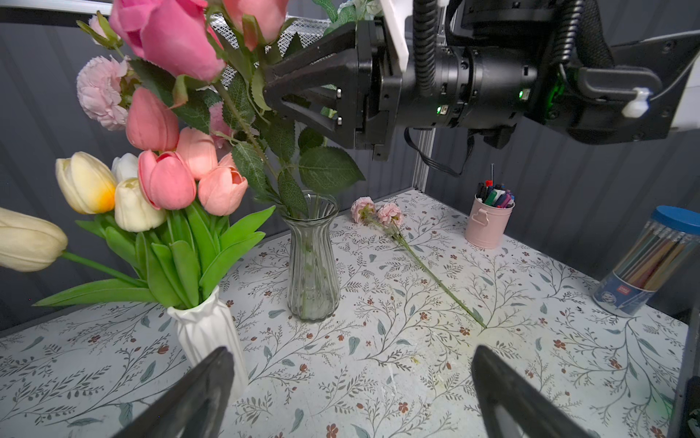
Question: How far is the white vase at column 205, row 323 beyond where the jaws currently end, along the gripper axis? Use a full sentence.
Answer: The forward distance from the fingertips along the tool axis to the white vase is 132 millimetres.

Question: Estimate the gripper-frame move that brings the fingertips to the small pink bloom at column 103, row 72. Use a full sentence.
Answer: For the jaws to reach the small pink bloom at column 103, row 72, they need to travel 258 millimetres to the left, 100 millimetres up and 231 millimetres forward.

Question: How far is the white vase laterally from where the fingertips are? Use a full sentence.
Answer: To be in line with the white vase, the fingertips should slide 161 millimetres to the left.

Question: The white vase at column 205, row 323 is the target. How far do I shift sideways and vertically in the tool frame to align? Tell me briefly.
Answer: Move 161 millimetres to the left and 132 millimetres down.

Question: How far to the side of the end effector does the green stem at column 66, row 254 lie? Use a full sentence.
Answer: The side-to-side move that centers the gripper on the green stem at column 66, row 254 is 217 millimetres to the left.

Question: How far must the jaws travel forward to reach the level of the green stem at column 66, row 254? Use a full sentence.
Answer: Ignoring sideways offset, the green stem at column 66, row 254 is ahead of the fingertips along the tool axis by 94 millimetres.

